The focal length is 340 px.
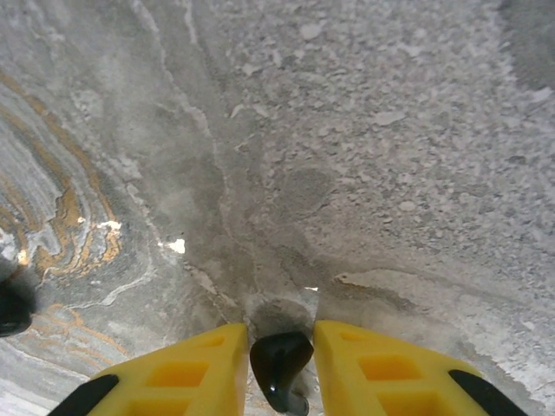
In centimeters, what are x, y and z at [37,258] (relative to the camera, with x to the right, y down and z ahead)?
(-6.3, 1.3, 8.8)

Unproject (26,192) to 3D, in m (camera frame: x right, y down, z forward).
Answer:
(-0.061, -0.004, 0.081)

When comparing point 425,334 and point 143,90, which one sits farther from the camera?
point 425,334

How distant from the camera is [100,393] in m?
0.058

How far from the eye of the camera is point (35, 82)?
0.232ft

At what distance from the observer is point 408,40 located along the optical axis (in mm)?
64

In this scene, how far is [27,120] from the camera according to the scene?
2.91 inches

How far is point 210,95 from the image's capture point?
0.229ft

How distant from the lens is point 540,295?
8.4 centimetres

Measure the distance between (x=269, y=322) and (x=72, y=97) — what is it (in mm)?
71

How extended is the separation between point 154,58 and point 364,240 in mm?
60

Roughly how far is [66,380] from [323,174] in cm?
10.2

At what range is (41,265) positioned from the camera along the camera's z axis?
0.290 ft

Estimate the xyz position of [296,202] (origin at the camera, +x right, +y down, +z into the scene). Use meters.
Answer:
(0.004, -0.001, 0.078)

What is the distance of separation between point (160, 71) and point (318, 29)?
0.032m

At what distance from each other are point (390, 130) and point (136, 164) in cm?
5.6

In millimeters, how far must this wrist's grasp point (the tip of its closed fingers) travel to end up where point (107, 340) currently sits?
51

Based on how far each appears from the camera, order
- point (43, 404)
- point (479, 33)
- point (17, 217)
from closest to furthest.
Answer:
point (479, 33) < point (17, 217) < point (43, 404)

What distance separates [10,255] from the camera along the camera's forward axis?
0.287 ft

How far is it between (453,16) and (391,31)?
0.037 ft

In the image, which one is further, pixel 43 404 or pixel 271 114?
pixel 43 404

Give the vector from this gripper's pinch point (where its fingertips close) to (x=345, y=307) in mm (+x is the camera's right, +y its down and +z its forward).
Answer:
(16, -10, -5)

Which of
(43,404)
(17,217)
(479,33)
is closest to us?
(479,33)

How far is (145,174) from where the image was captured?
77 mm

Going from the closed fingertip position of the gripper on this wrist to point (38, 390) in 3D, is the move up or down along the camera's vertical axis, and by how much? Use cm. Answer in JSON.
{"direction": "down", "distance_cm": 2.3}

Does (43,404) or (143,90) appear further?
(43,404)

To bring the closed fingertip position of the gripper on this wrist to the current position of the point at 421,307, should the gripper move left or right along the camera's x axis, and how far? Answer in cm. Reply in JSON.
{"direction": "right", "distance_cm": 3.6}
